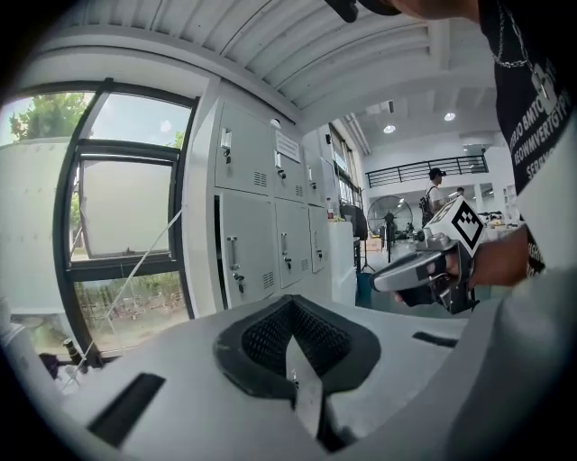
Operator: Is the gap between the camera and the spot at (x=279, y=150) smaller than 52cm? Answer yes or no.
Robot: no
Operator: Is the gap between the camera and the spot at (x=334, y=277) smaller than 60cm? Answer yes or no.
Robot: no
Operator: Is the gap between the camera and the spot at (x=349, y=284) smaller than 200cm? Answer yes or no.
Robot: yes
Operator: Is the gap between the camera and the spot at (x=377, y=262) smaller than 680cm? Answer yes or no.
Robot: yes
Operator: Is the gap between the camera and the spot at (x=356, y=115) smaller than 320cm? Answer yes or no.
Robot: no
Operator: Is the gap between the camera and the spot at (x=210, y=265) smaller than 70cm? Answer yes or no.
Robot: yes
